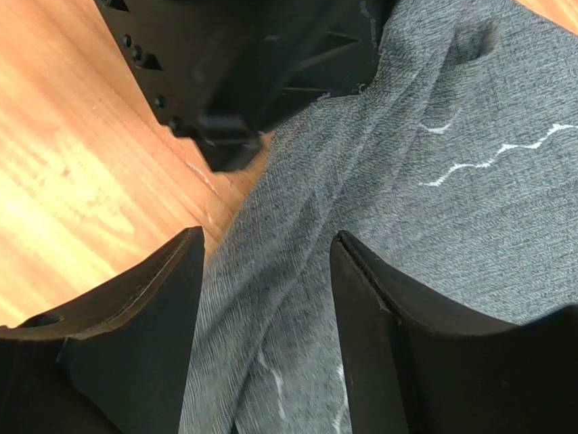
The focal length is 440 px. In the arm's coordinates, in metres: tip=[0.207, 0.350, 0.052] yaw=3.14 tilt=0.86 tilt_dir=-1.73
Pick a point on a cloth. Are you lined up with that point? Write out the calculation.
Cloth: at (507, 165)
Going straight down, the gripper lands at: (253, 228)
Gap right in the image ≈ 0.118 m
Gap up in the image ≈ 0.025 m
Image right, in the arm's axes = (cos(yaw), sin(yaw)) = (cos(3.14), sin(3.14)) = (-1.000, 0.002)
Image up, in the arm's axes = (-sin(yaw), cos(yaw)) = (-0.002, -1.000)
Move = gap right × image right + gap up × image up = 0.118 × (-1.000, 0.002) + 0.025 × (-0.002, -1.000) = (-0.118, -0.025) m
Goal = tip + move = (0.207, 0.350) + (-0.118, -0.025) = (0.089, 0.325) m
Distance to move = √((-0.118)² + (-0.025)²) = 0.121 m
Lined up (within 0.02 m)? 0.121 ≥ 0.02, so no
